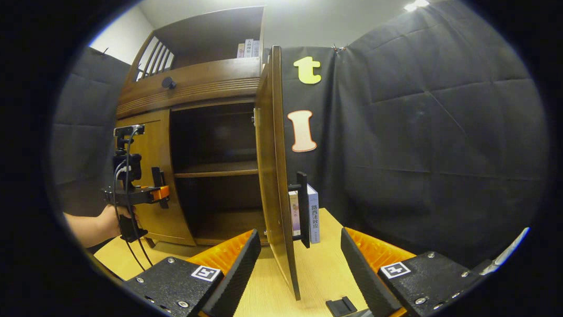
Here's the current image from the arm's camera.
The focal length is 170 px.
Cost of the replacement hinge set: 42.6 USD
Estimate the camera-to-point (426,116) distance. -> 427 millimetres
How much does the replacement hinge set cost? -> 42.6 USD
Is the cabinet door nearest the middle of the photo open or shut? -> Open
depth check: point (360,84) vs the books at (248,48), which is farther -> point (360,84)
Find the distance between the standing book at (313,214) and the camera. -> 574 millimetres
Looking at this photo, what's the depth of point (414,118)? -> 484 millimetres
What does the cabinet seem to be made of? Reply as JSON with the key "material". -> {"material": "wood"}
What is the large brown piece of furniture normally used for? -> Storing things
